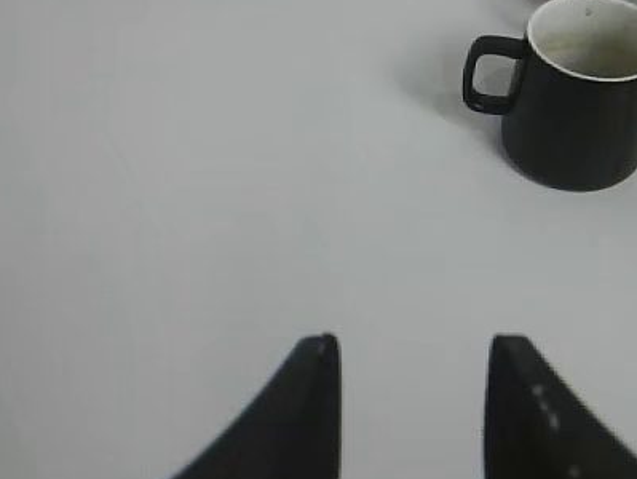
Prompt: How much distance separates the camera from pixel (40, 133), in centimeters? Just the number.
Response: 51.8

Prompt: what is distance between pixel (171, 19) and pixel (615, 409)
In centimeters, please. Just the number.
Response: 41.6

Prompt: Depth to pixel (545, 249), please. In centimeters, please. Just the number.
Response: 43.5

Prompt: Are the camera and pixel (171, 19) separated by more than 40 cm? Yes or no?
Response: Yes

